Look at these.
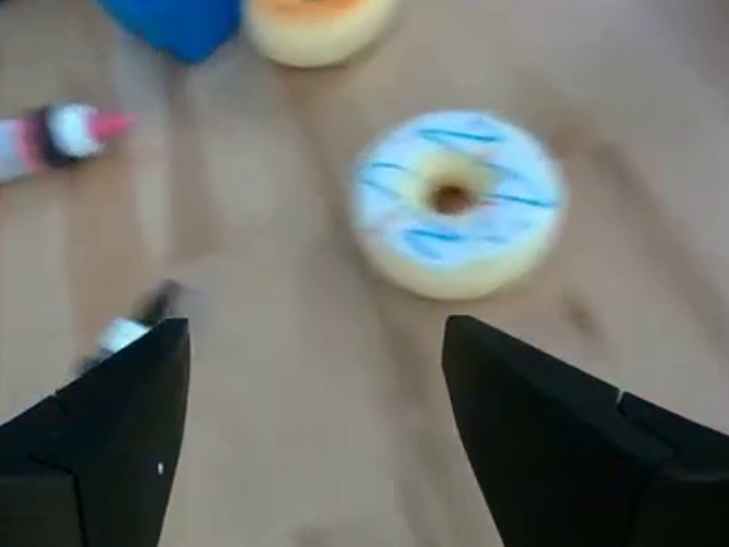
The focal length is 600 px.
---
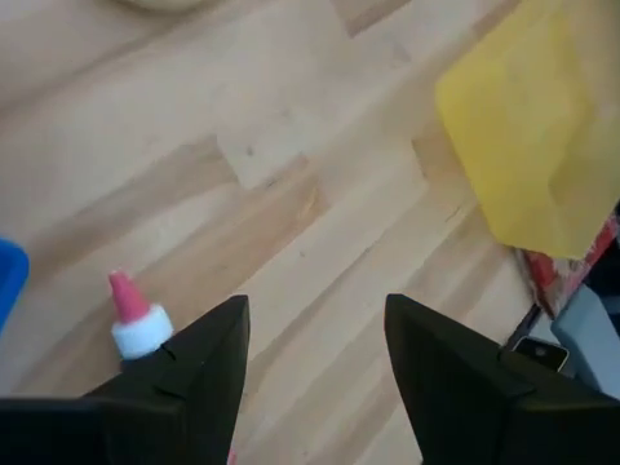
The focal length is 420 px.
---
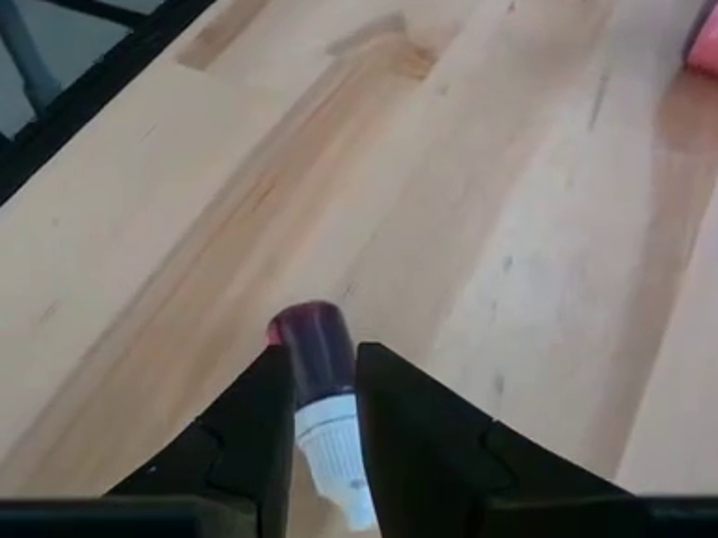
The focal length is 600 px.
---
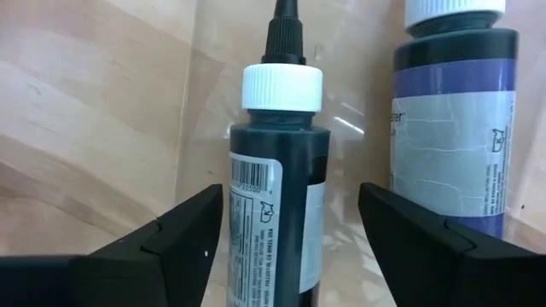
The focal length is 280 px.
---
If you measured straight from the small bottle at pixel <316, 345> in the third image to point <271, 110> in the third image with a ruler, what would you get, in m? Roughly 0.101 meters
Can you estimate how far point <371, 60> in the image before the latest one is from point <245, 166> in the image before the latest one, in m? Roughly 0.063 meters
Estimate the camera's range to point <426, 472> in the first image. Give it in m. Roughly 0.227 meters
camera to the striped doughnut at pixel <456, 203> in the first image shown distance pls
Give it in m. Roughly 0.253 meters
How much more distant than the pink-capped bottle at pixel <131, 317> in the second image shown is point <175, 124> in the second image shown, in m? Roughly 0.031 meters
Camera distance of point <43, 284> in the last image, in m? Roughly 0.033 meters
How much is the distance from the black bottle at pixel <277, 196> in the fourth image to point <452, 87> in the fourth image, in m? Roughly 0.062 meters
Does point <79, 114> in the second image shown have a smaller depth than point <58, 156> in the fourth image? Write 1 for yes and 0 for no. 0
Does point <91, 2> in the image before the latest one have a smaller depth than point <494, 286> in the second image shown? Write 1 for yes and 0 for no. 0
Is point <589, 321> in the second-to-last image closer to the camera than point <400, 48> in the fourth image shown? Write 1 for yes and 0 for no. 0
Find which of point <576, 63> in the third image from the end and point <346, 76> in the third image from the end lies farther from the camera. Point <576, 63> in the third image from the end
